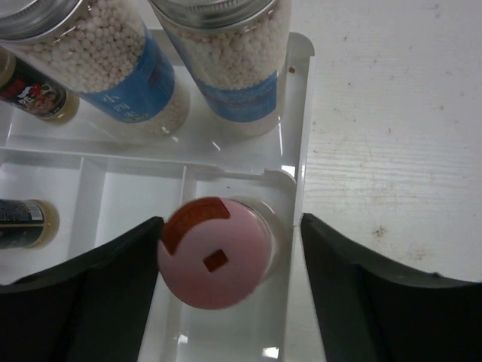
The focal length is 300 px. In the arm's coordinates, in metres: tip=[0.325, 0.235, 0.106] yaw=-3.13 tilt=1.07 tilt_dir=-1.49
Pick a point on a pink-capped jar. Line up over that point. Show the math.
Pink-capped jar: at (216, 261)
Going straight down, the gripper lands at: (232, 222)
Gap right in the picture ≈ -0.002 m
Gap up in the picture ≈ -0.017 m
Picture right, in the arm's axes = (cos(yaw), sin(yaw)) = (cos(-3.13), sin(-3.13)) = (-1.000, -0.012)
Picture up, in the arm's axes = (-sin(yaw), cos(yaw)) = (0.012, -1.000)
Move = gap right × picture right + gap up × picture up = -0.002 × (-1.000, -0.012) + (-0.017) × (0.012, -1.000) = (0.002, 0.017) m
Target = tip + move = (0.325, 0.235) + (0.002, 0.017) = (0.327, 0.252) m
Length of the move = √(0.002² + 0.017²) = 0.017 m
Lined up to begin with (within 0.02 m)? 0.017 < 0.02, so yes
